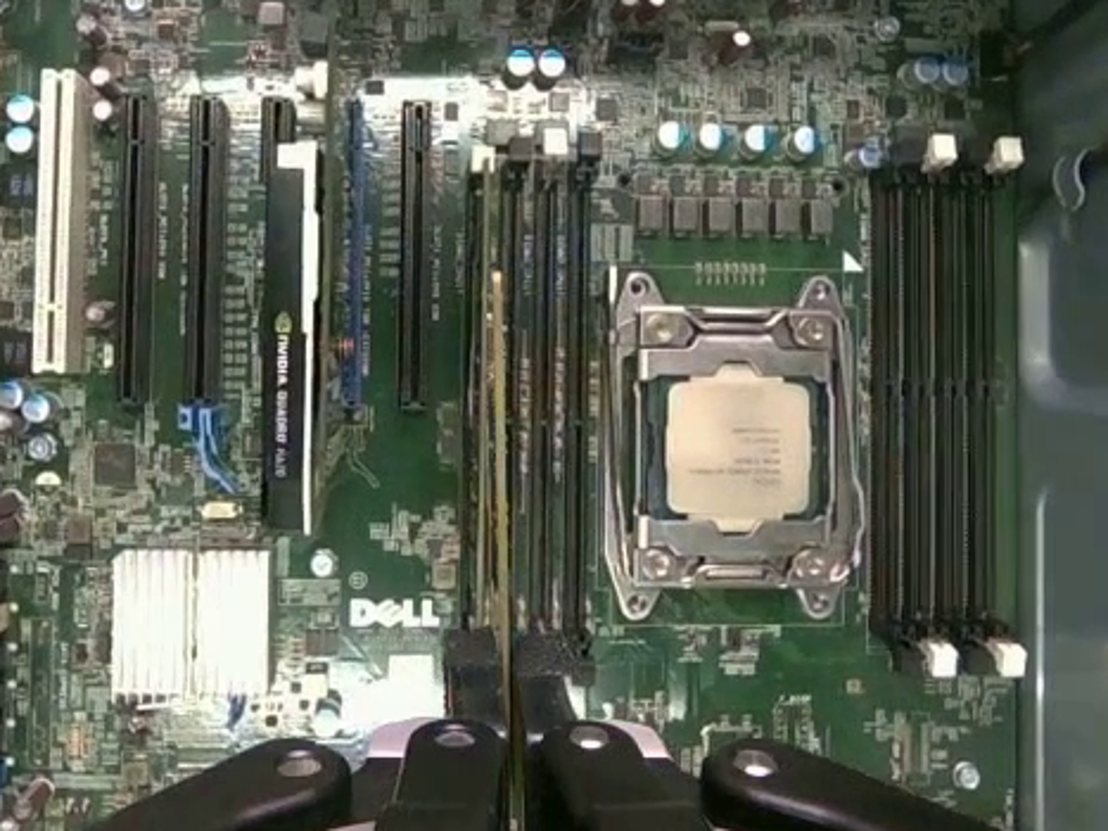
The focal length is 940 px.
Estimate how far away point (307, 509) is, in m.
0.209
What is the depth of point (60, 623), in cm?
27.1
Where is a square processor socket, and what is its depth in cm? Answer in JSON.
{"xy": [736, 426], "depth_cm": 27.5}
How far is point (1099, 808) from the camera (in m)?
0.260
